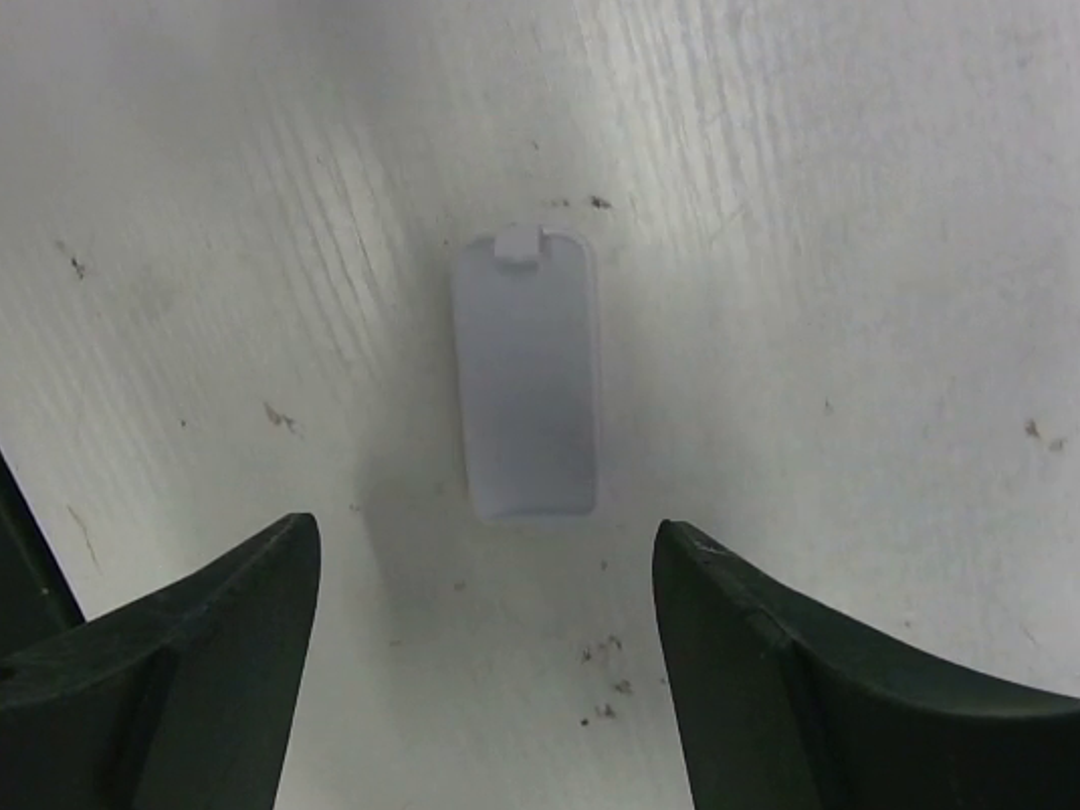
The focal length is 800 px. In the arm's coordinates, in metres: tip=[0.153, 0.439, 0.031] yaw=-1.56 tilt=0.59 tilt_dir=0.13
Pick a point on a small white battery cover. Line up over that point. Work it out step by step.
Small white battery cover: pixel (523, 281)
Where the gripper would land: (492, 494)
Offset right in the picture ≈ 0.006 m
Offset up in the picture ≈ 0.045 m
Picture right, in the arm's axes = (cos(yaw), sin(yaw)) = (cos(-1.56), sin(-1.56)) = (0.011, -1.000)
Picture up, in the arm's axes = (-sin(yaw), cos(yaw)) = (1.000, 0.011)
Move = offset right × picture right + offset up × picture up = 0.006 × (0.011, -1.000) + 0.045 × (1.000, 0.011) = (0.045, -0.006) m
Goal = tip + move = (0.153, 0.439) + (0.045, -0.006) = (0.198, 0.433) m
Distance to move = √(0.045² + (-0.006)²) = 0.045 m
Lined up before the move (within 0.02 m)? 0.045 ≥ 0.02, so no
